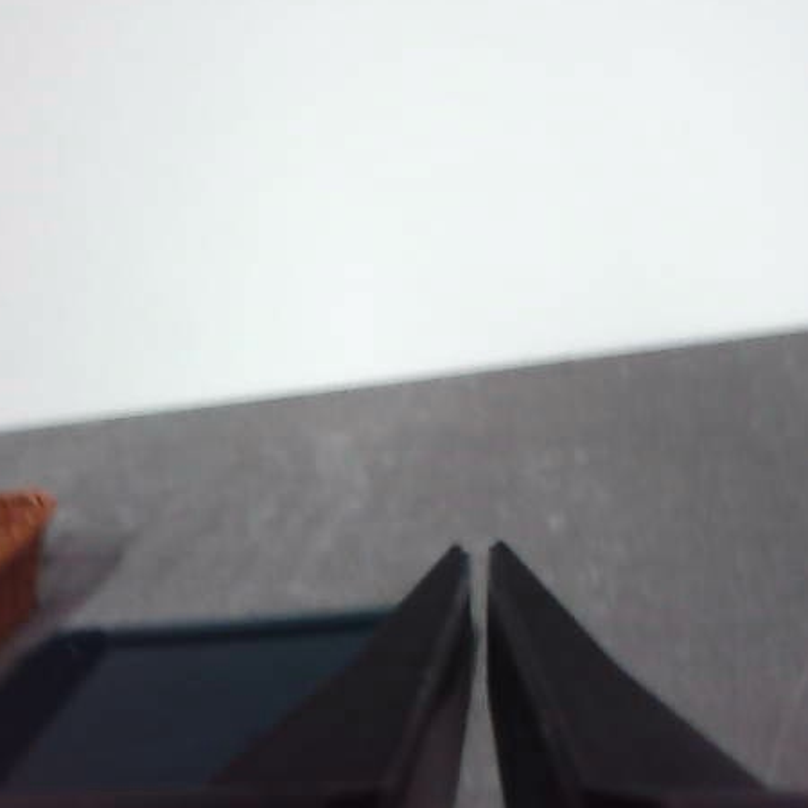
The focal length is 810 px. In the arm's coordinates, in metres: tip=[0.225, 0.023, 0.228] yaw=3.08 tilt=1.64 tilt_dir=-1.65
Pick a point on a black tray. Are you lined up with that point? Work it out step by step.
Black tray: pixel (155, 692)
Spot straight below the gripper: below the picture
Gap right in the picture ≈ -0.211 m
Gap up in the picture ≈ 0.252 m
Picture right, in the arm's axes = (cos(yaw), sin(yaw)) = (cos(3.08), sin(3.08)) = (-0.998, 0.062)
Picture up, in the arm's axes = (-sin(yaw), cos(yaw)) = (-0.062, -0.998)
Move = gap right · picture right + gap up · picture up = -0.211 · (-0.998, 0.062) + 0.252 · (-0.062, -0.998) = (0.195, -0.265) m
Target = tip + move = (0.225, 0.023) + (0.195, -0.265) = (0.420, -0.242) m
Distance to move = √(0.195² + (-0.265)²) = 0.329 m
Lined up (within 0.02 m)? 0.329 ≥ 0.02, so no
